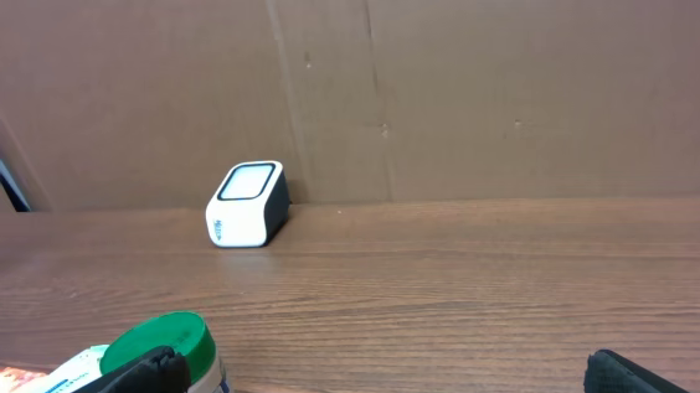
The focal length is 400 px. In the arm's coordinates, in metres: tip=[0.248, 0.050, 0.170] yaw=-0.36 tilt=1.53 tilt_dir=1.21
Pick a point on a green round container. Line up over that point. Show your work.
Green round container: pixel (178, 330)
Going straight down, the gripper lands: below the image
Error right in the image ≈ -0.161 m
Error up in the image ≈ 0.142 m
Image right, in the arm's axes = (cos(yaw), sin(yaw)) = (cos(-0.36), sin(-0.36)) = (0.936, -0.352)
Image up, in the arm's axes = (-sin(yaw), cos(yaw)) = (0.352, 0.936)
Move = error right * image right + error up * image up = -0.161 * (0.936, -0.352) + 0.142 * (0.352, 0.936) = (-0.101, 0.190) m
Goal = tip + move = (0.248, 0.050) + (-0.101, 0.190) = (0.147, 0.240) m
Length of the move = sqrt((-0.101)^2 + 0.190^2) = 0.215 m
Lined up to begin with (within 0.02 m)? 0.215 >= 0.02, so no
